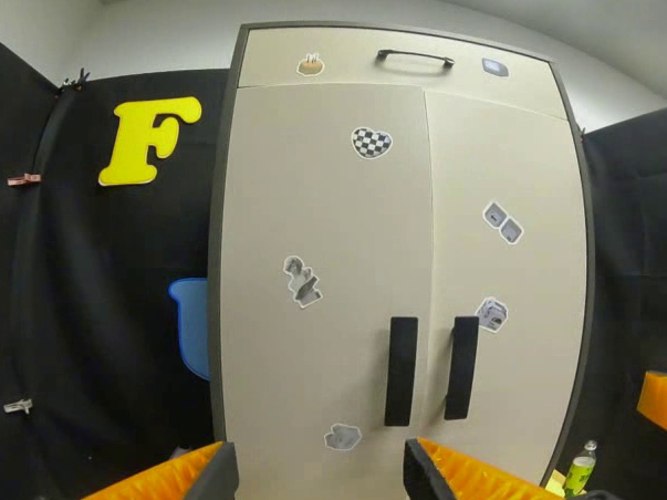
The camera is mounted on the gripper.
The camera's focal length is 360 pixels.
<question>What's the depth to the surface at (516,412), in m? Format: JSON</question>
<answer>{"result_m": 0.380}</answer>
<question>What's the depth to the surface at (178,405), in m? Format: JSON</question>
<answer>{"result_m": 0.795}</answer>
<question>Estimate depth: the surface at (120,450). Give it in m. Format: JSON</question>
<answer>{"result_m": 0.706}</answer>
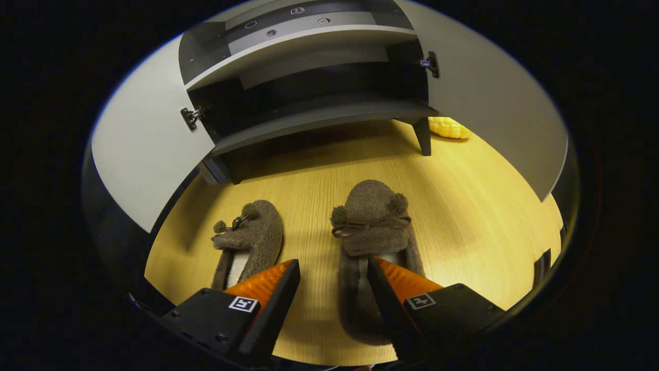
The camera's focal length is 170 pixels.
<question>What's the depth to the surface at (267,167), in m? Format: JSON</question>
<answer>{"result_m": 0.424}</answer>
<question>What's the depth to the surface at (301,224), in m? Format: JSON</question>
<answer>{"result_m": 0.260}</answer>
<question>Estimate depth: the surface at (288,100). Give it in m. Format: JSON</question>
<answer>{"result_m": 0.493}</answer>
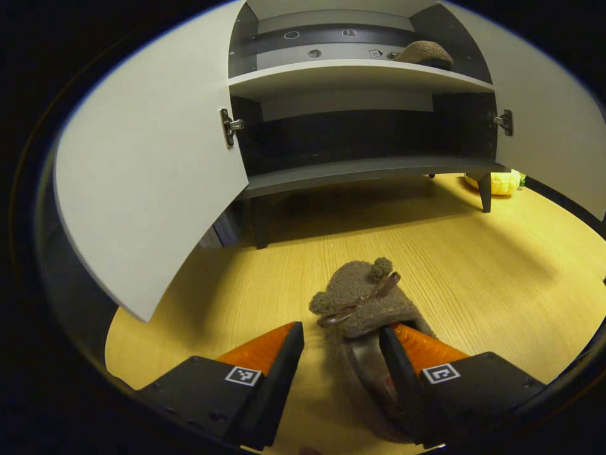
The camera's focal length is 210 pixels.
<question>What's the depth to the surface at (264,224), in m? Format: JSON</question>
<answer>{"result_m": 0.354}</answer>
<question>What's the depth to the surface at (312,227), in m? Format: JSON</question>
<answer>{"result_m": 0.389}</answer>
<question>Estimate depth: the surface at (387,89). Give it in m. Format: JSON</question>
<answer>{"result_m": 0.378}</answer>
